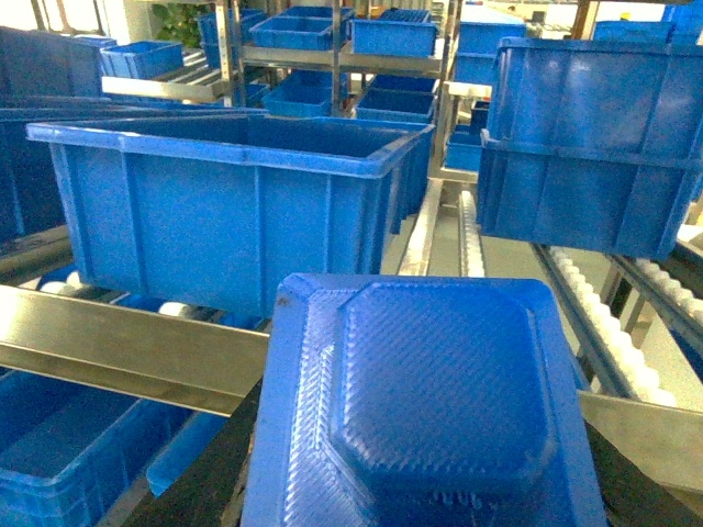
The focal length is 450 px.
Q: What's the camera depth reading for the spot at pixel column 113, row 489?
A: 813 mm
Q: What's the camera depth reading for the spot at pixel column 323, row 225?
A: 402 mm
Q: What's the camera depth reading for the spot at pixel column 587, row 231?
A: 762 mm
